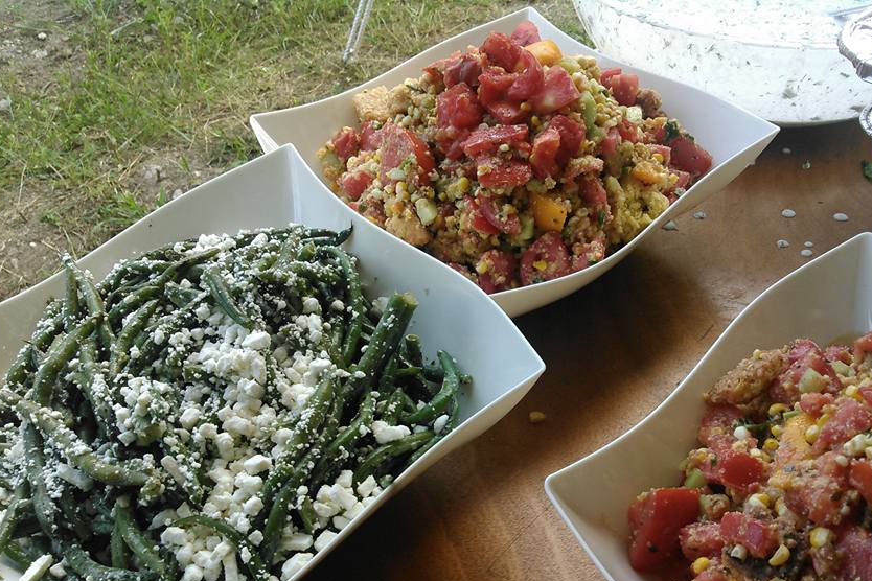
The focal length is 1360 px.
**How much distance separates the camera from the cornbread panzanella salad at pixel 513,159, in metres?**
0.807 m

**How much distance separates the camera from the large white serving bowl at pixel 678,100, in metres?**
0.926 m

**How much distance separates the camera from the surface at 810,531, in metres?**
0.623 m

